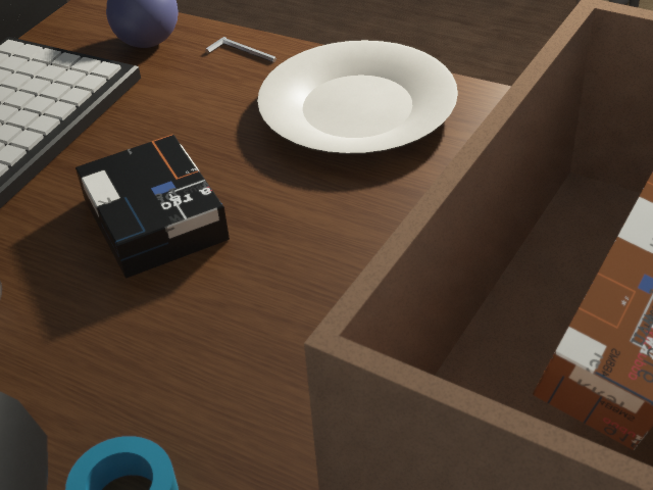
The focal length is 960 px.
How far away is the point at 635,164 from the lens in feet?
1.952

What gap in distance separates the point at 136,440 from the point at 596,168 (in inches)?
13.09

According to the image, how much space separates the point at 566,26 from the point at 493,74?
5.533 feet

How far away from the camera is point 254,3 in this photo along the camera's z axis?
8.159 ft

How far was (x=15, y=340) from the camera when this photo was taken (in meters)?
0.544

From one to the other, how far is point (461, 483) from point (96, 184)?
1.078 ft

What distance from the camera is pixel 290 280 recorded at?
569 mm

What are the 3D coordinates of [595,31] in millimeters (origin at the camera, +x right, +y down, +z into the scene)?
(153, -122, 554)

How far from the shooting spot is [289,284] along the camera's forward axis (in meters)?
0.567

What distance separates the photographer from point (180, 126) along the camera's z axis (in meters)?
0.692

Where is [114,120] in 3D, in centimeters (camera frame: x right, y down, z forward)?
(-15.6, -9.1, 70.2)

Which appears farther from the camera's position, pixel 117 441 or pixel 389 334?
pixel 117 441

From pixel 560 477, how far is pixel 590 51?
0.305m

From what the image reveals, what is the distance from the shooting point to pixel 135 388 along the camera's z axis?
51.4cm

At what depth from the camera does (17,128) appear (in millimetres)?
672
